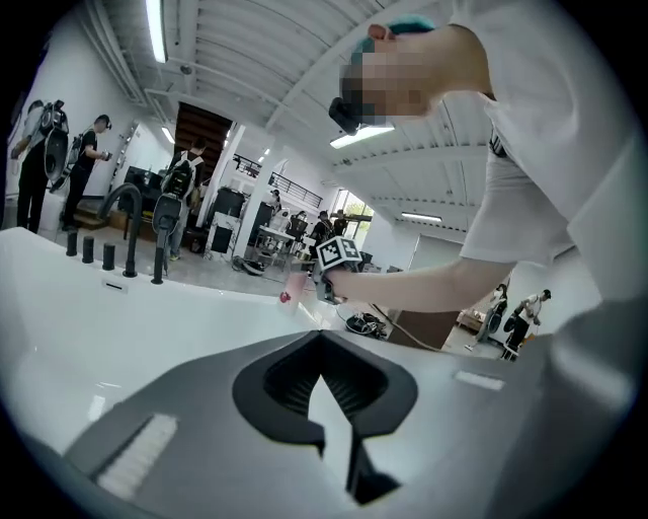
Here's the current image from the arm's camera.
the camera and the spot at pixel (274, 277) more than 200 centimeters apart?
yep
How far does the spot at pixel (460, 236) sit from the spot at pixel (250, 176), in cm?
about 1026.7 centimeters
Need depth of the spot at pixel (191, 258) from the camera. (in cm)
about 199.6 centimeters
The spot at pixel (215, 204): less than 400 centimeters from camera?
yep
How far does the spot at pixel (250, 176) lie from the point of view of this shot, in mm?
about 7658 millimeters
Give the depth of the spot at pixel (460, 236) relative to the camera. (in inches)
about 163.9 inches
